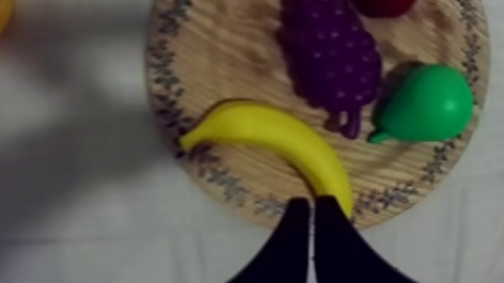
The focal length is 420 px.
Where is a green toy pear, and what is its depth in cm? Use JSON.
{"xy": [426, 101], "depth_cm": 33.3}
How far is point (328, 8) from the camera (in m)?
0.32
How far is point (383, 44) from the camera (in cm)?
37.6
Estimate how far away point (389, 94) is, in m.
0.38
